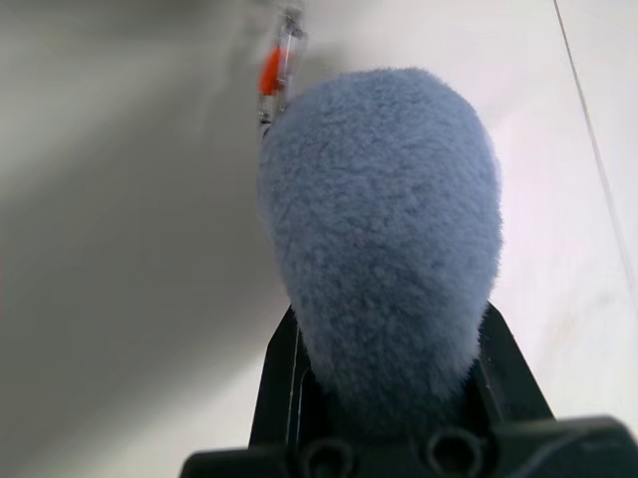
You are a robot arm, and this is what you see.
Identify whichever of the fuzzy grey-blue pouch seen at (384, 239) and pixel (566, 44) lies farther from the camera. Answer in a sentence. The farther one is pixel (566, 44).
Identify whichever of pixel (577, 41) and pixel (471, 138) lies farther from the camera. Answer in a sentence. The farther one is pixel (577, 41).
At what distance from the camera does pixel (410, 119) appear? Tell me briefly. Somewhere near 0.062 m.
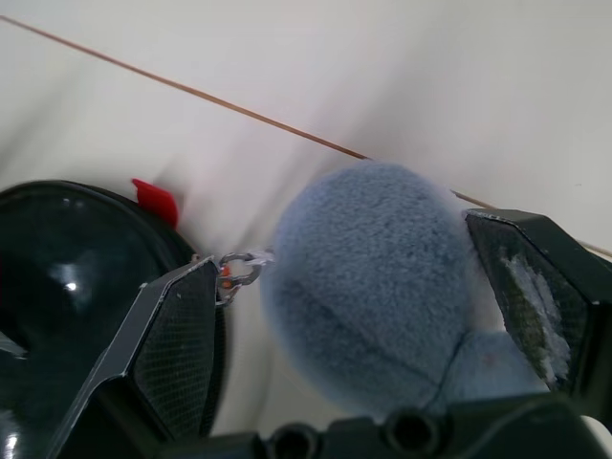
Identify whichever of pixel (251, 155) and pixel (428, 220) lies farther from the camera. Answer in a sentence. The farther one is pixel (251, 155).
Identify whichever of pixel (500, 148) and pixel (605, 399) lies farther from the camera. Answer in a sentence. The farther one is pixel (500, 148).
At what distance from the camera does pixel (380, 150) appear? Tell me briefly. Somewhere near 0.185 m.
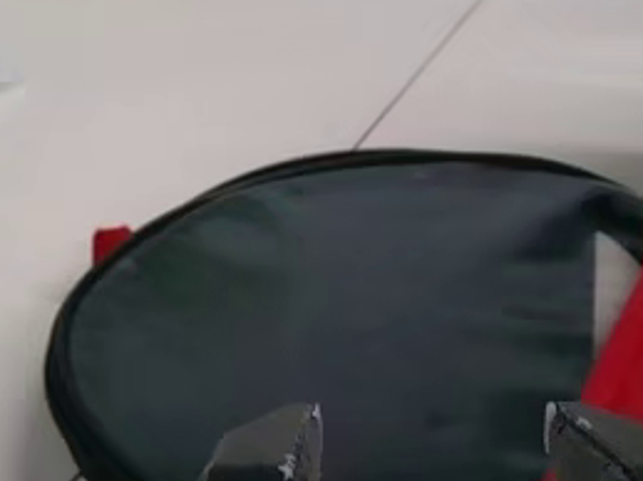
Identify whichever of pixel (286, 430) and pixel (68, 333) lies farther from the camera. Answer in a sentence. The farther one is pixel (68, 333).
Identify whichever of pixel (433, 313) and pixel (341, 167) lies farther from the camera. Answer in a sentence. The farther one is pixel (341, 167).
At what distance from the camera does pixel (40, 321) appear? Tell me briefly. Somewhere near 0.312 m.
